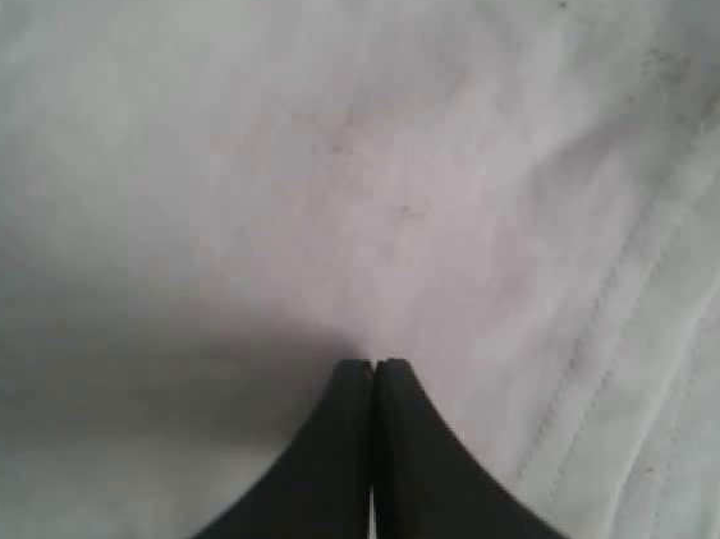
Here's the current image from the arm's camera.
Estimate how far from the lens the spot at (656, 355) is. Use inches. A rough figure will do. 5
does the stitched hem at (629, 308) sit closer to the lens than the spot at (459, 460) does no
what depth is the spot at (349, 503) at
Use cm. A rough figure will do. 7
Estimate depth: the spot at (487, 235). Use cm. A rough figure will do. 12
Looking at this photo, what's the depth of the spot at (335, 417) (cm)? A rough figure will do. 9
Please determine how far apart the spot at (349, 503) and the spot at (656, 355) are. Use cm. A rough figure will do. 9
